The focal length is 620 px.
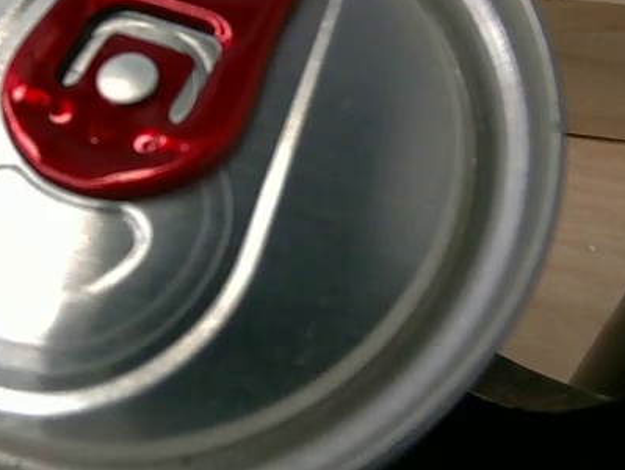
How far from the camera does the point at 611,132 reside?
0.766ft

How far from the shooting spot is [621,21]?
0.206 metres

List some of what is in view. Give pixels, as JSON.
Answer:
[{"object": "red-tabbed can", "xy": [148, 182]}]

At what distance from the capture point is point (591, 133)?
0.235 m

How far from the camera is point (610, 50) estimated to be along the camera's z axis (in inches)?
8.37

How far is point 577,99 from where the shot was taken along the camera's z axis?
22.6 cm

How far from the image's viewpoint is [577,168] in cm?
22.6

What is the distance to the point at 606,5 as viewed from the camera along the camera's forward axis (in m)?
0.203
